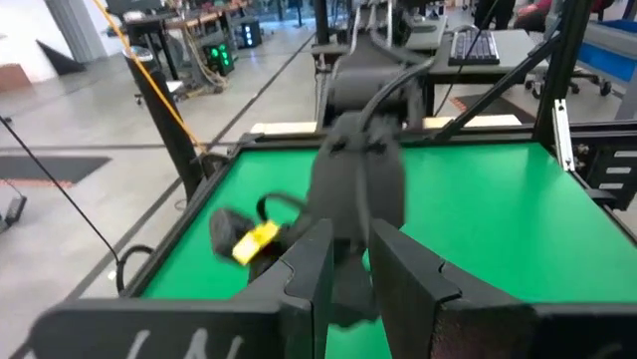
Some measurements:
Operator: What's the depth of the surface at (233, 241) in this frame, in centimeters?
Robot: approx. 23.9 cm
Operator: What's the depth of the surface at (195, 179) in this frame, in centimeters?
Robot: approx. 182.1 cm
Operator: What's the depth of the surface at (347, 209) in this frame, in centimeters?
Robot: approx. 19.0 cm
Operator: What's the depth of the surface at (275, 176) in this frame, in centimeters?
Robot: approx. 73.2 cm
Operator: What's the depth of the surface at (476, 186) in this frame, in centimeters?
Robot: approx. 61.5 cm
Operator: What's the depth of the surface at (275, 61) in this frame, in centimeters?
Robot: approx. 529.4 cm
